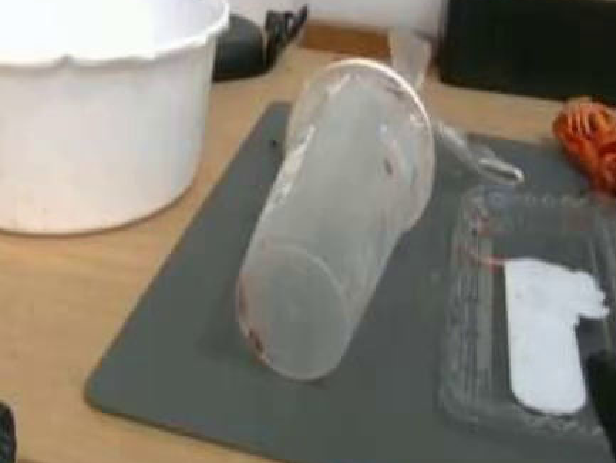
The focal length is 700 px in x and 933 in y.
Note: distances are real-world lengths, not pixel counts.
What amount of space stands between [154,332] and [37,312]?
0.214 feet

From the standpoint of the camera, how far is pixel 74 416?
296 millimetres

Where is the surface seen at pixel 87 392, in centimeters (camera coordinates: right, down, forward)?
(-10.2, 5.5, 30.7)

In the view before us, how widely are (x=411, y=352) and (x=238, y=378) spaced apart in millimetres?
92

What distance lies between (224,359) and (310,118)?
0.116 metres

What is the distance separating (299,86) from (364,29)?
146 millimetres

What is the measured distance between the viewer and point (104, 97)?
1.272 feet

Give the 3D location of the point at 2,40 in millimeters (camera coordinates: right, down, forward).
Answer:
(-235, -110, 525)

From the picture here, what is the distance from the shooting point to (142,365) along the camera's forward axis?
0.327m

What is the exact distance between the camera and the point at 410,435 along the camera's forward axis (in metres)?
0.309

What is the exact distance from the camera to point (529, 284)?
0.418m

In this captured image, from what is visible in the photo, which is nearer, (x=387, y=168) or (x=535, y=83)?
(x=387, y=168)

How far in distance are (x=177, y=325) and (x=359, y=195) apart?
0.347 ft

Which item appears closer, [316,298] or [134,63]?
[316,298]

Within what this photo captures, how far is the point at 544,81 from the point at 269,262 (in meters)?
0.510

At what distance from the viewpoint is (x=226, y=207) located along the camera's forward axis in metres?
0.476

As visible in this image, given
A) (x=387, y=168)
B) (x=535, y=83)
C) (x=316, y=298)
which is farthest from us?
(x=535, y=83)

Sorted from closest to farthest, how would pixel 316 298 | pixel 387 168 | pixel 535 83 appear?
pixel 316 298, pixel 387 168, pixel 535 83

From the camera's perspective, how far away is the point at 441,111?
0.683m

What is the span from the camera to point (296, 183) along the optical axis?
0.344 metres

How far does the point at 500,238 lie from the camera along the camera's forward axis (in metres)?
0.461

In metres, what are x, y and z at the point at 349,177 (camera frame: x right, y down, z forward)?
(0.019, -0.019, 0.348)

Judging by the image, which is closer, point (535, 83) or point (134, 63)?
point (134, 63)
